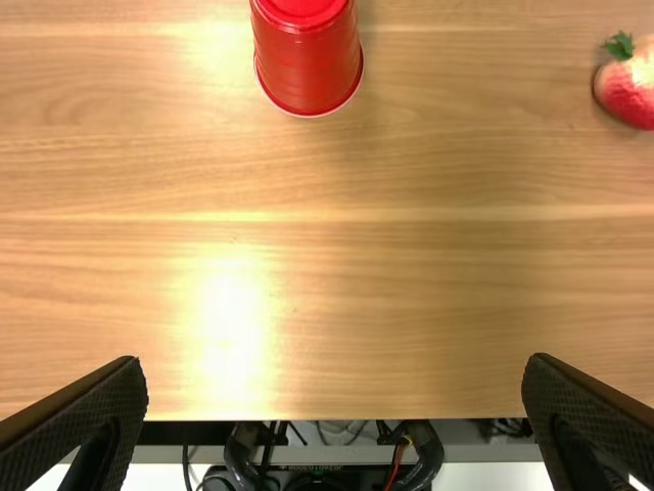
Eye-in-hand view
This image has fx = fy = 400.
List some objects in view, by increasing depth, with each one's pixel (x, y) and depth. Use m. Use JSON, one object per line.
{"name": "red plastic cup", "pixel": [309, 61], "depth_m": 0.270}
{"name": "red strawberry", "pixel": [624, 87], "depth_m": 0.313}

